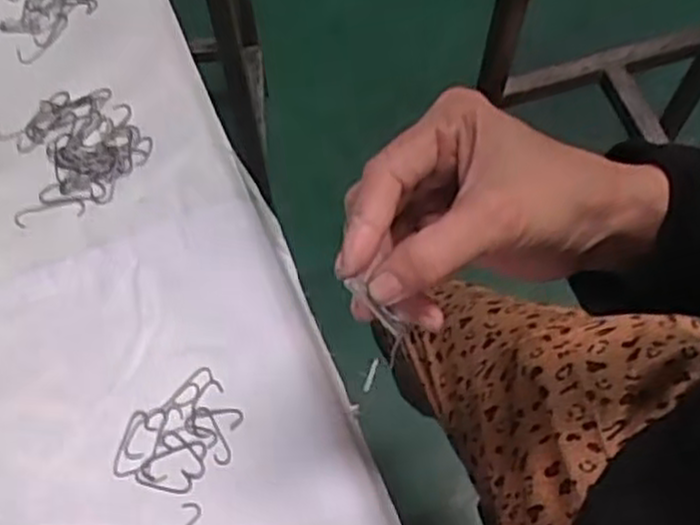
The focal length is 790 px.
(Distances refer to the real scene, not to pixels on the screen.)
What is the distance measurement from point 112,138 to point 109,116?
1.9 centimetres

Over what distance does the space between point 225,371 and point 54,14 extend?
0.32 m

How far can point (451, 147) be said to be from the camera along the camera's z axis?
0.997ft

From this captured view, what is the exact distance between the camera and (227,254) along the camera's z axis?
0.51 meters

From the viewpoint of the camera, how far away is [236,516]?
1.389 feet

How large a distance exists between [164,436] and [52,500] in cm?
7.0

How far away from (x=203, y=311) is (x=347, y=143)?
114.7 centimetres

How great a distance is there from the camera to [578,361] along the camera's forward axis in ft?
1.75

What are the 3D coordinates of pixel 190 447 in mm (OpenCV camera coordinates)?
(-91, 107, 442)

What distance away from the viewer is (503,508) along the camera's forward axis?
20.48 inches

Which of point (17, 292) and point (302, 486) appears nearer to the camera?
point (302, 486)

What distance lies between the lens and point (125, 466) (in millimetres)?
436

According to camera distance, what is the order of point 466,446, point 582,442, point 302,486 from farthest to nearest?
point 466,446, point 582,442, point 302,486

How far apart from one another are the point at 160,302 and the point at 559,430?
10.43 inches

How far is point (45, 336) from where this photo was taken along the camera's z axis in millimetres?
478

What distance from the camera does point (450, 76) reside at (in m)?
1.78

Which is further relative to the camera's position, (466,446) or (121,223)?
(466,446)

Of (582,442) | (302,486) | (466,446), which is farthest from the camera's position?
(466,446)

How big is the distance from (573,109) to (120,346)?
87.6 cm

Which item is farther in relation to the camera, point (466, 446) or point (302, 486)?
point (466, 446)

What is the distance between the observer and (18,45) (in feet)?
1.93

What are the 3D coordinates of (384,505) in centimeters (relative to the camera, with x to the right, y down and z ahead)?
(2.0, 13.9, 43.5)

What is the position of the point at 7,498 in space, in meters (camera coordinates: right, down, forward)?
(-0.191, 0.133, 0.426)
